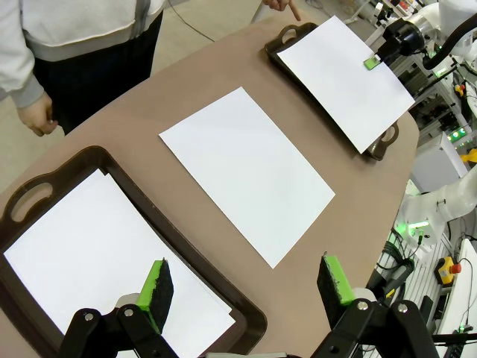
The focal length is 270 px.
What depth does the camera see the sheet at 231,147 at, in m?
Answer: 0.480
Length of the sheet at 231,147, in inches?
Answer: 11.5
